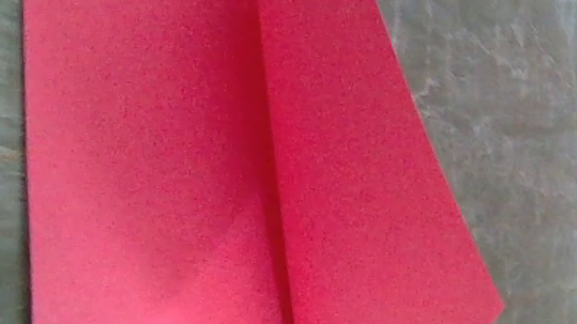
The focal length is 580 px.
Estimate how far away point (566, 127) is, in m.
0.330
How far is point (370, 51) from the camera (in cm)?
10.6
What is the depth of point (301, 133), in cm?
12.3
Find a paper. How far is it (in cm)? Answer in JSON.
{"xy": [243, 206], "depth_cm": 14.4}
